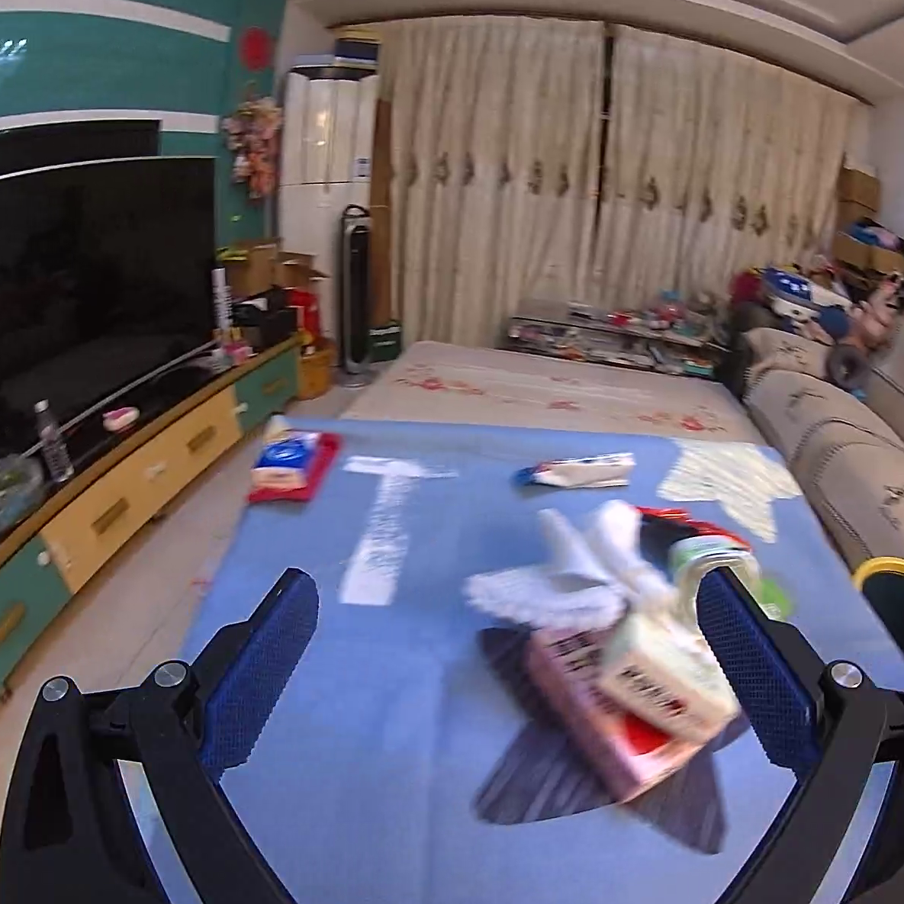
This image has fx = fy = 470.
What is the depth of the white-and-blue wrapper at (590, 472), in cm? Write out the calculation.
Actual size: about 12.7 cm
Opposite edges: (516, 479), (633, 468)
Size in the image = sqrt((633 - 516)^2 + (479 - 468)^2) = 118 px
Depth = focal length * actual size / size in the image = 470 * 12.7 / 118 = 50.6 cm
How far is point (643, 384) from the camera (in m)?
2.331
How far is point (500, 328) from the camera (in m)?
2.904
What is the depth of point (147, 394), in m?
1.345
